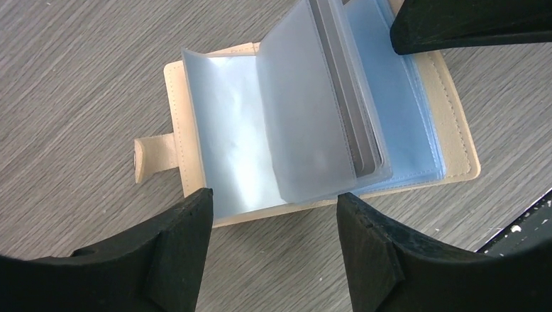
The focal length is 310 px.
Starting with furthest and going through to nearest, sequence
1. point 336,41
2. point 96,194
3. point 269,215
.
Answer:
point 96,194
point 269,215
point 336,41

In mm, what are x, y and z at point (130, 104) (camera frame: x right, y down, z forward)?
(-92, -32, 194)

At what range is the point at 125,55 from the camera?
0.640ft

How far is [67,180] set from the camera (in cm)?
19.6

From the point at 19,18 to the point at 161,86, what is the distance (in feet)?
0.343

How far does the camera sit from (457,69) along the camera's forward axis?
0.182 metres

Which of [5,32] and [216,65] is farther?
[5,32]

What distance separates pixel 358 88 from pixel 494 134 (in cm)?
11.2

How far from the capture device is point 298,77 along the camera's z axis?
154 millimetres

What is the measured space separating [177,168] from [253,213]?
2.34 inches

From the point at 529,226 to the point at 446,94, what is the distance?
0.108 metres

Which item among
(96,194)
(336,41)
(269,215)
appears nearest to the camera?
(336,41)

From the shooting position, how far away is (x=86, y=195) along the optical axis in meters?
0.195

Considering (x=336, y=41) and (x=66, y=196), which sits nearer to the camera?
(x=336, y=41)

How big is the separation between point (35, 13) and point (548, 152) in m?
0.330

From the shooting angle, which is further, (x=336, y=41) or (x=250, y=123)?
(x=250, y=123)

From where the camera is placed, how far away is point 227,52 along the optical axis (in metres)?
0.189

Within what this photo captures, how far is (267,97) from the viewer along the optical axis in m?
0.177

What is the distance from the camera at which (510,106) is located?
0.591 feet

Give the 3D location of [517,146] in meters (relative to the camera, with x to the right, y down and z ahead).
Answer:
(0.144, -0.006, 0.180)

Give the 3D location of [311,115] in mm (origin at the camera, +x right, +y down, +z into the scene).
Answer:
(17, -19, 148)

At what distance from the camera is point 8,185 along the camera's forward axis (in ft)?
0.649

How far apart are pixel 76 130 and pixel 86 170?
0.027m
